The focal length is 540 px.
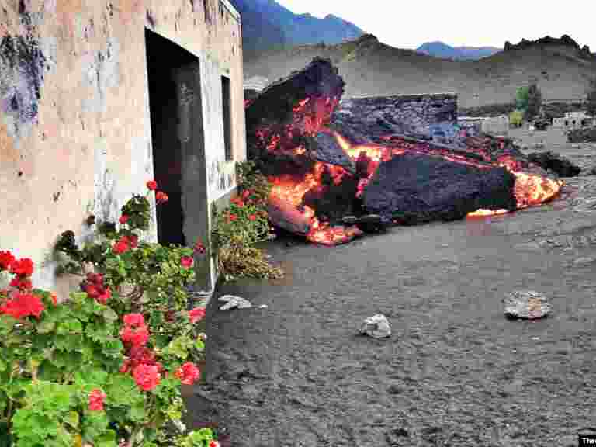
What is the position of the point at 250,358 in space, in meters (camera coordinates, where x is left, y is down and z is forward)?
(0.40, 1.12, 4.53)

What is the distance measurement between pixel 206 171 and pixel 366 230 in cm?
460

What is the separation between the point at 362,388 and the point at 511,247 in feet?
16.3

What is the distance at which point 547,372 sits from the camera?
155 inches

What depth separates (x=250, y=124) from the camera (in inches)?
407

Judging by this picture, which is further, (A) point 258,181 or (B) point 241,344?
(A) point 258,181

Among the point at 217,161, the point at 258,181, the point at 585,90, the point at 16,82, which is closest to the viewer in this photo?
the point at 16,82

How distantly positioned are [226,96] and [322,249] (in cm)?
282

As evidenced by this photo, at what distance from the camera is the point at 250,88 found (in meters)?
12.7

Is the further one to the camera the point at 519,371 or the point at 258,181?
the point at 258,181

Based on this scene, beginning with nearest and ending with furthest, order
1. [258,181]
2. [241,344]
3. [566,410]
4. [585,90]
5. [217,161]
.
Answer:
[566,410], [241,344], [217,161], [258,181], [585,90]

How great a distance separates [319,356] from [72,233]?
8.05ft

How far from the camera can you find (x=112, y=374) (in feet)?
5.73

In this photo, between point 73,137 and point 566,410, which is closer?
point 73,137

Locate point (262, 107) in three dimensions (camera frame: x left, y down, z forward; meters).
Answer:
(0.68, -2.24, 10.50)

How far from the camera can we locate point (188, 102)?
5774 millimetres

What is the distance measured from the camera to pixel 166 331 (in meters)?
3.38

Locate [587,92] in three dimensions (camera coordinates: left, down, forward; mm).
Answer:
(-30934, -13958, 58378)

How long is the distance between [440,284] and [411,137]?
7212 millimetres

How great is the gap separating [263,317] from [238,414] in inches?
76.6

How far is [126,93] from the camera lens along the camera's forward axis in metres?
3.69

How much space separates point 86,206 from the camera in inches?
118

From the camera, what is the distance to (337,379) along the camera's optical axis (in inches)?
159
